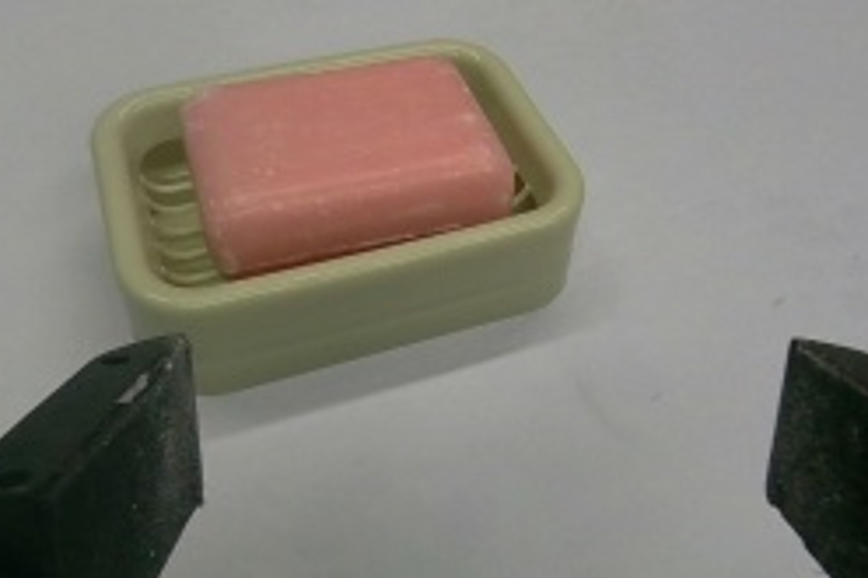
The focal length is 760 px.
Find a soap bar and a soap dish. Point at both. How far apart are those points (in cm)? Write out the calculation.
Soap bar: pixel (348, 162), depth ≈ 18.2 cm
Soap dish: pixel (372, 292), depth ≈ 18.6 cm
Gap in the image plane ≈ 3.1 cm
Depth gap = 18.6 - 18.2 = 0.4 cm
Total distance = √(gap in the image plane² + depth gap²) = √(3.1² + 0.4²) = 3.1 cm
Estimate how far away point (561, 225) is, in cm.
19.5
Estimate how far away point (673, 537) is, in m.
0.179
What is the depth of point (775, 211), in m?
0.246
